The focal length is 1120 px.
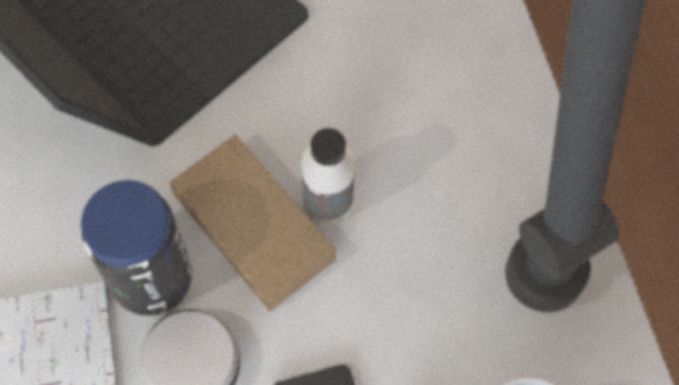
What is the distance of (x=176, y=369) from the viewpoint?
3.116 feet

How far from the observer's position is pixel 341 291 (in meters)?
1.014

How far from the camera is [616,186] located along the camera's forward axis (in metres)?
1.515

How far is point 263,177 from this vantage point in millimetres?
1021

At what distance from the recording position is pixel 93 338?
0.983 metres

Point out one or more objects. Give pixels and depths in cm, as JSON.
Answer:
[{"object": "can", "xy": [190, 359], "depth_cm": 95.3}, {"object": "box", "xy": [252, 221], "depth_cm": 100.4}]

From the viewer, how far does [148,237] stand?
0.874 metres

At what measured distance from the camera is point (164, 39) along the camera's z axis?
3.600 ft
